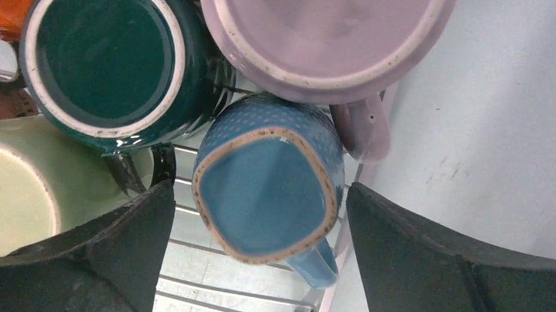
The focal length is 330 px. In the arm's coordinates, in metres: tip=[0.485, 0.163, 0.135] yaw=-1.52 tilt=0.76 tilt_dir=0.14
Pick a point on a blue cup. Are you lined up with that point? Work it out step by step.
Blue cup: pixel (268, 178)
Spot straight below the gripper: (260, 186)
Gap right in the picture: about 0.005 m
Gap up in the picture: about 0.010 m
Picture right, in the arm's axes = (cos(yaw), sin(yaw)) = (cos(-1.52), sin(-1.52)) = (0.051, -0.999)
Picture up, in the arm's axes = (-sin(yaw), cos(yaw)) = (0.999, 0.051)
Move = gap right * picture right + gap up * picture up = 0.005 * (0.051, -0.999) + 0.010 * (0.999, 0.051) = (0.010, -0.004) m
Goal = tip + move = (0.485, 0.163) + (0.010, -0.004) = (0.495, 0.159) m
Length of the move = sqrt(0.010^2 + (-0.004)^2) = 0.011 m
Lined up (within 0.02 m)? 0.011 < 0.02, so yes
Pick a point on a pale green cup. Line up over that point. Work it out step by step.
Pale green cup: pixel (29, 184)
Spot straight below the gripper: (260, 186)
Gap right in the picture: about -0.104 m
Gap up in the picture: about 0.001 m
Picture right, in the arm's axes = (cos(yaw), sin(yaw)) = (cos(-1.52), sin(-1.52)) = (0.051, -0.999)
Picture up, in the arm's axes = (-sin(yaw), cos(yaw)) = (0.999, 0.051)
Move = gap right * picture right + gap up * picture up = -0.104 * (0.051, -0.999) + 0.001 * (0.999, 0.051) = (-0.004, 0.104) m
Goal = tip + move = (0.485, 0.163) + (-0.004, 0.104) = (0.481, 0.267) m
Length of the move = sqrt((-0.004)^2 + 0.104^2) = 0.104 m
Lined up before moving (within 0.02 m)? 0.104 >= 0.02, so no
